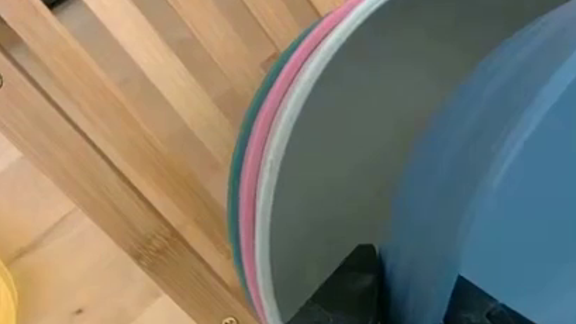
**Distance of the white bowl near <361, 138> from the lens? [meters] Answer in JSON.**
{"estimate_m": 0.173}

**Can you tell how far the spot at pixel <238, 317> is from the camera? [meters] Answer in JSON.**
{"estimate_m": 0.222}

**Is the camera more than 0.8 m away from the spot at pixel <61, 240>? Answer in JSON.**
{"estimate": false}

**Where along the depth axis is the spot at pixel <324, 309>, counting from the camera? [meters] Answer in JSON.**
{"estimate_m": 0.069}

**For this image, is the spot at pixel <23, 244> less than 0.2 m away from the camera? Answer in JSON.**
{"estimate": false}

**Could you estimate how far the spot at pixel <199, 111> is from the camera? [meters] Answer in JSON.**
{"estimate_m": 0.210}

**need distance the white bowl near <361, 138> to the spot at pixel <61, 240>
[meters] Answer in JSON.**
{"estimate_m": 0.271}

**Give the 3D distance separating the spot at pixel <238, 317> and the spot at pixel <23, 244>. [meters] Answer in JSON.**
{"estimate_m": 0.206}

